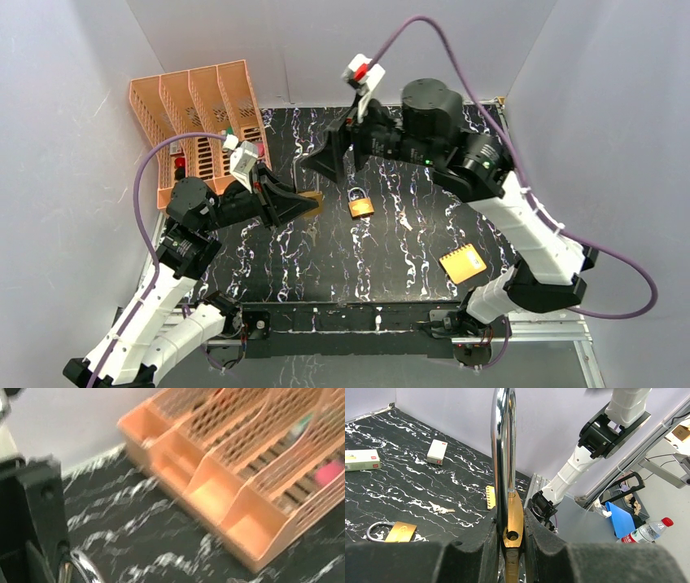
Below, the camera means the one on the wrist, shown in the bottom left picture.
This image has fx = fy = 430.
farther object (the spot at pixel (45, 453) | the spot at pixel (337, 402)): The spot at pixel (45, 453)
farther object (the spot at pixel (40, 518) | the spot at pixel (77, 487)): The spot at pixel (77, 487)
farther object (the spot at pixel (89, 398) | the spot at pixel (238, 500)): The spot at pixel (89, 398)
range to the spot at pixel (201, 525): 70 cm
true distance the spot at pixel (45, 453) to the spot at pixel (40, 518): 62 cm
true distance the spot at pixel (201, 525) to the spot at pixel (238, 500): 9 cm
